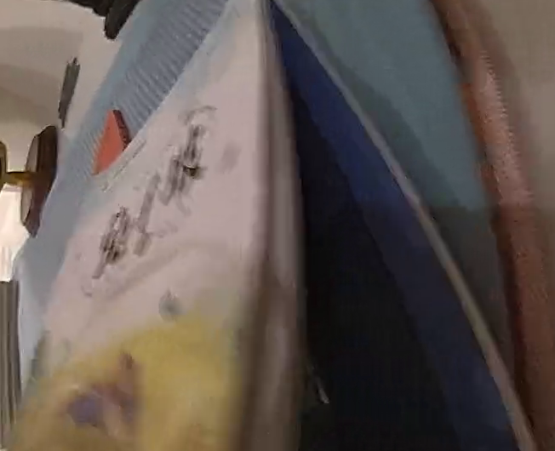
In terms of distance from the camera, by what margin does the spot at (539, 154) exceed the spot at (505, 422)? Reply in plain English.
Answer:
Around 20 mm, I think.
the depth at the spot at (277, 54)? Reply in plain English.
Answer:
164 mm or so.
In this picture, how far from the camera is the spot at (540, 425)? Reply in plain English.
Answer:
I'd estimate 93 mm.
